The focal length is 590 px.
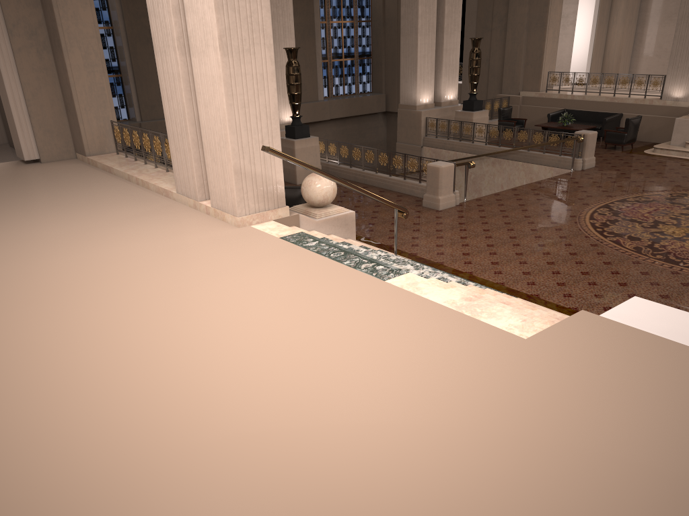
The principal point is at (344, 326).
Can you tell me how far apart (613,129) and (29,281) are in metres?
16.3

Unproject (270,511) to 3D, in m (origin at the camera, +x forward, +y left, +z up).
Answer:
(2.92, 0.36, -0.92)

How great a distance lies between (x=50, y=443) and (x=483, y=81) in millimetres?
20597

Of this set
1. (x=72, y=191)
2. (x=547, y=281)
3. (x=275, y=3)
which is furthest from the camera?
(x=275, y=3)

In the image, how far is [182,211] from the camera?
7977 millimetres

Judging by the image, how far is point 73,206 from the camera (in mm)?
8391

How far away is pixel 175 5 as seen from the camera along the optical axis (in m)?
6.92

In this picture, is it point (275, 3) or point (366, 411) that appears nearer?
point (366, 411)

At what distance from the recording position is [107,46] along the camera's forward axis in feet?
59.3

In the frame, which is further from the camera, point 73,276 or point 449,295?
point 73,276

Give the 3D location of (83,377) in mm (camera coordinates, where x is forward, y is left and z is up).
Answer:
(4142, 1822, -359)

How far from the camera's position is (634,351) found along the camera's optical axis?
13.8 ft

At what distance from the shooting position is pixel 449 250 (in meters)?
9.09

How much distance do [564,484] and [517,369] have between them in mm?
1151

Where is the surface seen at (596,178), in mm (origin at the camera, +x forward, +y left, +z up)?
(12979, -5517, 3236)

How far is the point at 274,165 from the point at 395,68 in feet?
61.0

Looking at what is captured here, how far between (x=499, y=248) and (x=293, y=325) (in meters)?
5.28

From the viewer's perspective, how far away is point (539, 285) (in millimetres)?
7767

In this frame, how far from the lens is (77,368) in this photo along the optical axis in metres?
4.25

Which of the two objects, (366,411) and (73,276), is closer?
(366,411)

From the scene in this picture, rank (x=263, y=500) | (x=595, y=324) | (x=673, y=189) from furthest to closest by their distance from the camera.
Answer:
1. (x=673, y=189)
2. (x=595, y=324)
3. (x=263, y=500)

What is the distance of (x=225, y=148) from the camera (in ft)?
22.6

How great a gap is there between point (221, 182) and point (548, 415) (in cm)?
511
